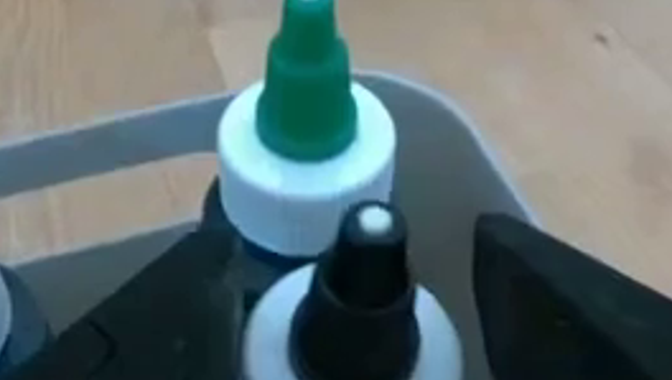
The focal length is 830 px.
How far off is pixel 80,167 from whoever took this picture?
I'd say 0.147 m.
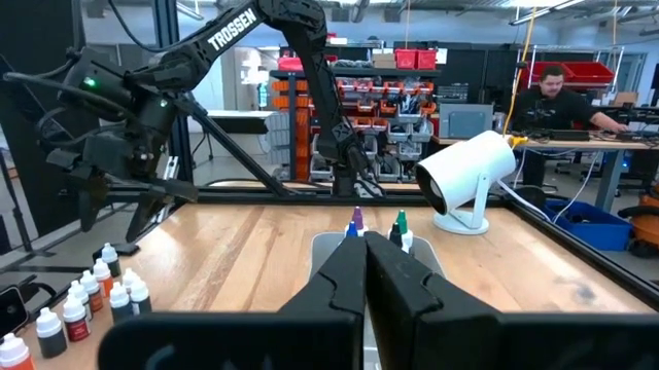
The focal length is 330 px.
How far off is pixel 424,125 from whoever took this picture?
I'd say 2.239 m.
